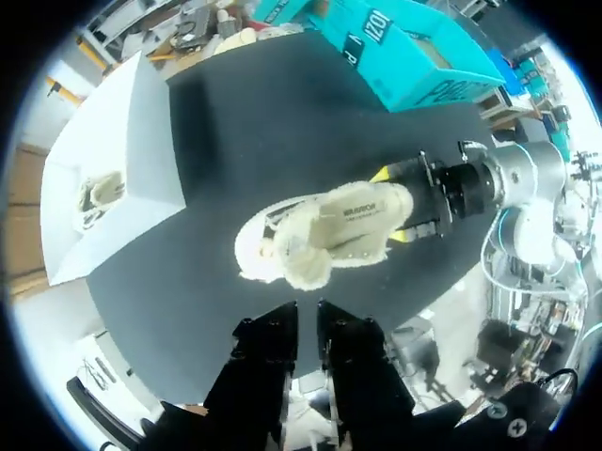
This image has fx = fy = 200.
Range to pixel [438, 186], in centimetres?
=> I'd say 23.7 cm.
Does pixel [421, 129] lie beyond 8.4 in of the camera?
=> yes
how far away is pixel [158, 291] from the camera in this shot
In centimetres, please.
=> About 27.1 cm from the camera.
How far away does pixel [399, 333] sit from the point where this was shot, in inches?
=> Depth: 35.5 in.
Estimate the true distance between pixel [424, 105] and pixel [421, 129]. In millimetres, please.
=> roughly 63 mm
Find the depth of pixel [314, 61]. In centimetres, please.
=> Depth: 29.4 cm.
